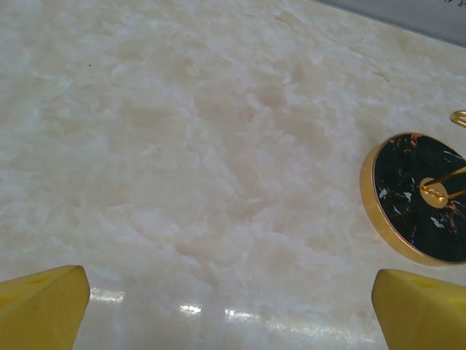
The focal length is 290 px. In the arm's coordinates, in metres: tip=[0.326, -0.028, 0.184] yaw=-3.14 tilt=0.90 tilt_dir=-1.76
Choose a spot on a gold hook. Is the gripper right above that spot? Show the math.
Gold hook: at (456, 117)
Going straight down, the gripper lands at: (183, 297)
Gap right in the picture ≈ 0.191 m
Gap up in the picture ≈ 0.129 m
Picture right, in the arm's axes = (cos(yaw), sin(yaw)) = (cos(-3.14), sin(-3.14)) = (-1.000, -0.002)
Picture up, in the arm's axes = (-sin(yaw), cos(yaw)) = (0.002, -1.000)
Move = gap right × picture right + gap up × picture up = 0.191 × (-1.000, -0.002) + 0.129 × (0.002, -1.000) = (-0.191, -0.129) m
Goal = tip + move = (0.326, -0.028) + (-0.191, -0.129) = (0.135, -0.157) m
Length of the move = √((-0.191)² + (-0.129)²) = 0.230 m
Lined up (within 0.02 m)? 0.230 ≥ 0.02, so no
